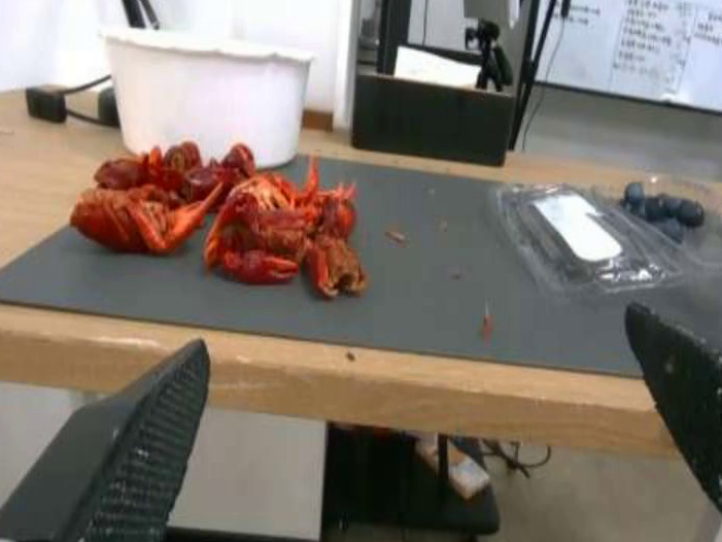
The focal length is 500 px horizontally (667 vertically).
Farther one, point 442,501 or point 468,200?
I'd go with point 442,501.

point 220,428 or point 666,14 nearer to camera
Point 220,428.

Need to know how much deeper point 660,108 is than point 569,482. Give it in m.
Close to 1.3 metres.

